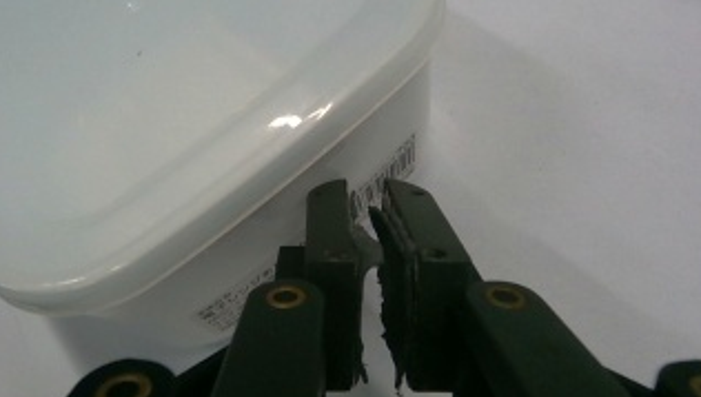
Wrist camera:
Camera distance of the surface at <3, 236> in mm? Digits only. 86
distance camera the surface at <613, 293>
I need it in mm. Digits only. 129
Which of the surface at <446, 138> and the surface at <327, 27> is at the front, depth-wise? surface at <327, 27>
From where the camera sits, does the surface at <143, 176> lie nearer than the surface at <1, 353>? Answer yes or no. Yes
